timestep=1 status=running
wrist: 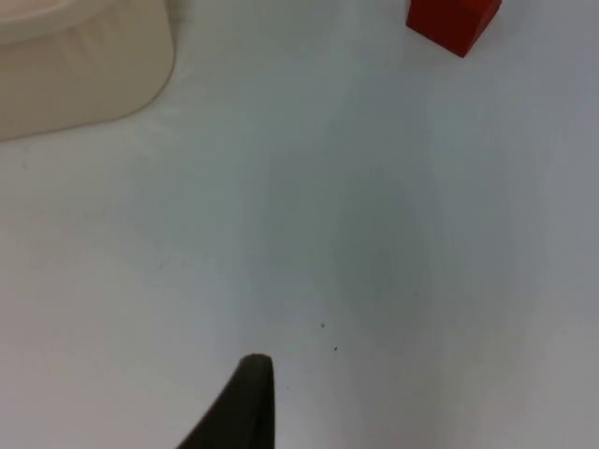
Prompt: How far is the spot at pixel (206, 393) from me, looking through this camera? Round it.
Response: Somewhere near 14 in.

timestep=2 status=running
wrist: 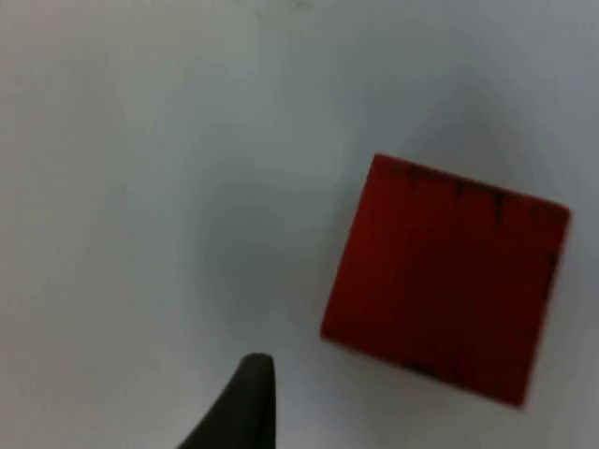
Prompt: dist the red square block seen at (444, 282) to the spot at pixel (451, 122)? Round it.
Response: The distance is about 3 in.

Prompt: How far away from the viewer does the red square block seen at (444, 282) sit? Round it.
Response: 6 in.

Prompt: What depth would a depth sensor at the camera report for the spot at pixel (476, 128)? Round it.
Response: Estimated at 8 in.

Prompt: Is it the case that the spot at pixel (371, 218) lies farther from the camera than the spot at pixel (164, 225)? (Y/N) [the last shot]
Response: N

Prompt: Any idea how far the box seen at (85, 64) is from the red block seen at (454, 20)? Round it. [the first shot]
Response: About 10 in.

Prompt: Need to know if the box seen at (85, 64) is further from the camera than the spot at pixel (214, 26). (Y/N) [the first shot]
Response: N

